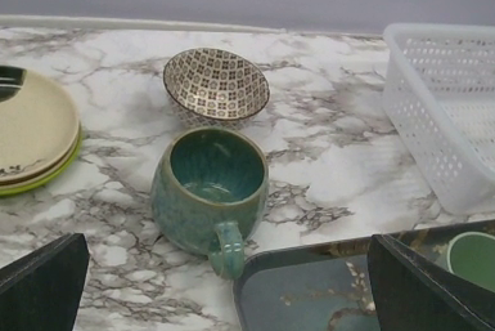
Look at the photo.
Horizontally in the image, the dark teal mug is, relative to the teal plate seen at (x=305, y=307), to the left.
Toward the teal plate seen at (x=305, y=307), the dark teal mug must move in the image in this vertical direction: down.
